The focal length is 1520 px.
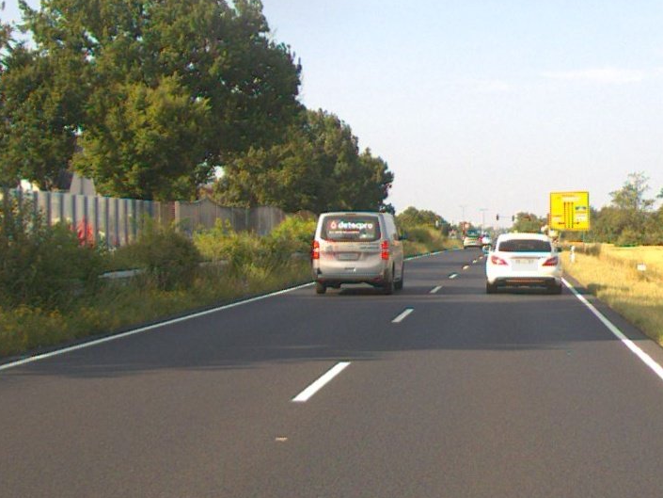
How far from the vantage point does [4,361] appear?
18.7 metres

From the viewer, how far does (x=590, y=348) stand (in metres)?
20.0

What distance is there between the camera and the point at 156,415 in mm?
13249

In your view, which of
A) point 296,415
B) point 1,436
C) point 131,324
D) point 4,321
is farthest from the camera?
point 131,324

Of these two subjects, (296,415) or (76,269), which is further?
(76,269)

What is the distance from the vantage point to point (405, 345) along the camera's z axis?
823 inches

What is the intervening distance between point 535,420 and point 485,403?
1.38 metres

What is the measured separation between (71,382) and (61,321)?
224 inches

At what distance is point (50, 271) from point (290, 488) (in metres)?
14.3

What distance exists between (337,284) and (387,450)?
23.9m

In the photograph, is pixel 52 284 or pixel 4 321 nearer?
pixel 4 321

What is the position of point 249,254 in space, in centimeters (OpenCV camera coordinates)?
(-212, 14, 4069)

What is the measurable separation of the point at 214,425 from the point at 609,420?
3.25 meters

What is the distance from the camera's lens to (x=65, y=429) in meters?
12.4

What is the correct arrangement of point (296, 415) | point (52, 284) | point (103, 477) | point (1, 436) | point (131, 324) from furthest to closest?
point (131, 324)
point (52, 284)
point (296, 415)
point (1, 436)
point (103, 477)

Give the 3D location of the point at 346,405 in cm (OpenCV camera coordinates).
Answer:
(14, 132, 1362)

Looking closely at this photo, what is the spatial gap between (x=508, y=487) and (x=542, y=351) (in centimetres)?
1065

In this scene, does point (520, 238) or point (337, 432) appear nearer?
point (337, 432)

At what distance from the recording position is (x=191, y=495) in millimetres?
9043

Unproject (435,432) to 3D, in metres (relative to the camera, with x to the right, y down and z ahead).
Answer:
(0.80, 1.34, 11.65)

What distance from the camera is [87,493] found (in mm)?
9290

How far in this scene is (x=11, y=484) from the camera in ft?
31.7

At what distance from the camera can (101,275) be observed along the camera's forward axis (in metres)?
26.1
